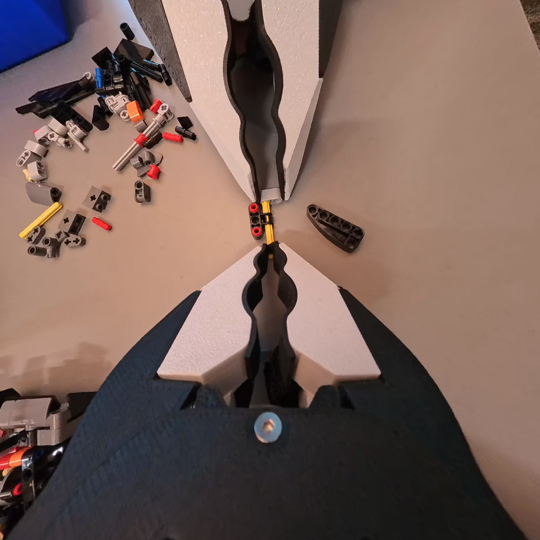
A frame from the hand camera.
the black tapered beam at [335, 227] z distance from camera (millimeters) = 142
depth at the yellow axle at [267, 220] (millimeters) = 151
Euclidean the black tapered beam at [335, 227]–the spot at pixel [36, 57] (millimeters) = 308
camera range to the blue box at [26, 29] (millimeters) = 184
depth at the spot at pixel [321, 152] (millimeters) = 158
